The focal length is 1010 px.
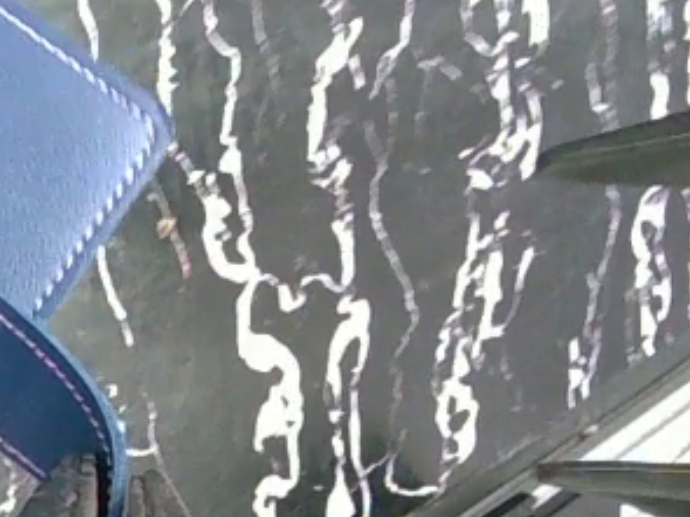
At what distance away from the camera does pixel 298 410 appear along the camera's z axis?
378mm

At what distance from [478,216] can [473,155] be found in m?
0.026

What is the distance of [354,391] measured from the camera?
402 mm

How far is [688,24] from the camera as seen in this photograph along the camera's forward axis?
1.765 ft

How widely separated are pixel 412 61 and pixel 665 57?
0.604 feet

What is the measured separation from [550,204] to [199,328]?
0.203 m

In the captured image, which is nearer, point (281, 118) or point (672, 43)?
point (281, 118)

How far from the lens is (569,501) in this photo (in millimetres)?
538

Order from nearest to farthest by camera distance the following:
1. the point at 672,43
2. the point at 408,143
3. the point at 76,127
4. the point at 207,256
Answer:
the point at 76,127 < the point at 207,256 < the point at 408,143 < the point at 672,43

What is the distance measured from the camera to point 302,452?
0.386 meters

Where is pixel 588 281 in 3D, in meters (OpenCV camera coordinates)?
(0.112, 0.013, 0.518)

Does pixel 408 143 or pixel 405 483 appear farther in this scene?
pixel 405 483

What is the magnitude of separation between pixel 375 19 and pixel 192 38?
8.3 cm

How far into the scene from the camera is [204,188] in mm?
326

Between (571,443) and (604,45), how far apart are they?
194mm

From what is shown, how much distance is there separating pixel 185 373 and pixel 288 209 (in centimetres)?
6.7

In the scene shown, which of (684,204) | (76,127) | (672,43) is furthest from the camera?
(684,204)

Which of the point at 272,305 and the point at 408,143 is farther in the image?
the point at 408,143

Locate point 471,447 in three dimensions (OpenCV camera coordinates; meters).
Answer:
(0.055, 0.086, 0.471)

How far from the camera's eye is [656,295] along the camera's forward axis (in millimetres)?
571

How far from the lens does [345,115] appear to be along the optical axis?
36.9 cm

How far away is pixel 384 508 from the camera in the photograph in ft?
1.413

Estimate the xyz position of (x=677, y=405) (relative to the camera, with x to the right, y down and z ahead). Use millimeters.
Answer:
(184, 85, 618)
